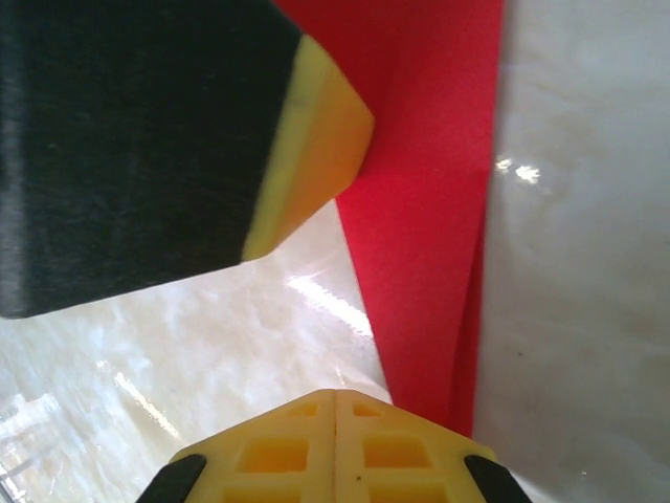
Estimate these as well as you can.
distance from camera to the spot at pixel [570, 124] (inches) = 2.8
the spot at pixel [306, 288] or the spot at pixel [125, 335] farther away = spot at pixel [125, 335]
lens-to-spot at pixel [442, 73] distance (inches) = 3.2
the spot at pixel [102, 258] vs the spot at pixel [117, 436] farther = spot at pixel [117, 436]
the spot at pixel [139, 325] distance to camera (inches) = 6.0
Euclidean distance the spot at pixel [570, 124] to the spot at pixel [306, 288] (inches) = 2.7
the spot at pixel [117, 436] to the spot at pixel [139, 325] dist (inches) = 2.4
